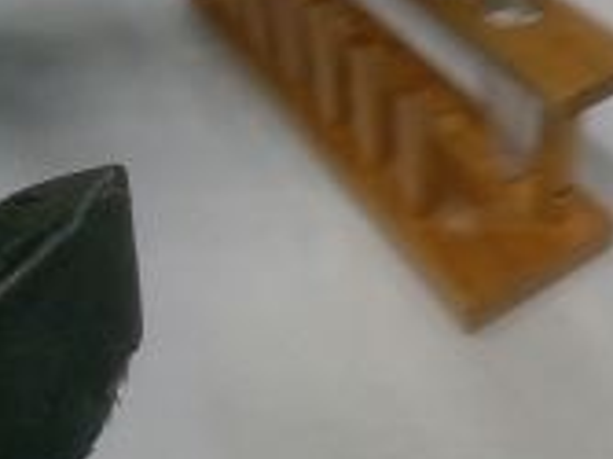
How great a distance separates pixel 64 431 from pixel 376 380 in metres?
0.186

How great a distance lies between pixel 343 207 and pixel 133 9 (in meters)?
0.188

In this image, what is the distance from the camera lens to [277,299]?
28.6cm

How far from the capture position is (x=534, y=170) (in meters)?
0.283

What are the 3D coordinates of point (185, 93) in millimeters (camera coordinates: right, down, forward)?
(-53, -62, 373)

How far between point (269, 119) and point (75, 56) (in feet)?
0.371

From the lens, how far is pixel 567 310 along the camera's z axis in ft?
0.869

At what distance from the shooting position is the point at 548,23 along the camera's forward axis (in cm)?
23.4

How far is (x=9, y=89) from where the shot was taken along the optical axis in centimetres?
39.1

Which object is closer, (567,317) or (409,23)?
(567,317)

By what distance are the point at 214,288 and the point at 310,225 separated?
0.137 feet

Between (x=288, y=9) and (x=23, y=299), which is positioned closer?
(x=23, y=299)

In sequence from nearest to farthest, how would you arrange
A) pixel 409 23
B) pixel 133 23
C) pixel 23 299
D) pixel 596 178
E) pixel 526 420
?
pixel 23 299 < pixel 526 420 < pixel 596 178 < pixel 409 23 < pixel 133 23

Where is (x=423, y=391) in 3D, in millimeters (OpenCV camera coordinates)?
(38, 50, 253)

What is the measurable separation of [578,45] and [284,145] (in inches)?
5.75

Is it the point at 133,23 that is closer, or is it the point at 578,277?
the point at 578,277

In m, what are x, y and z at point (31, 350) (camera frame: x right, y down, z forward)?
(-0.023, 0.010, 0.074)

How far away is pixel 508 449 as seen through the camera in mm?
236

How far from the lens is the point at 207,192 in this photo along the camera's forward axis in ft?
1.072

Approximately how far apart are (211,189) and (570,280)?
0.145m

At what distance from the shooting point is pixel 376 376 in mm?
260

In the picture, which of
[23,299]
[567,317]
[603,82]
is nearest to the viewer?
[23,299]

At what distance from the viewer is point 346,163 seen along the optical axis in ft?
1.003
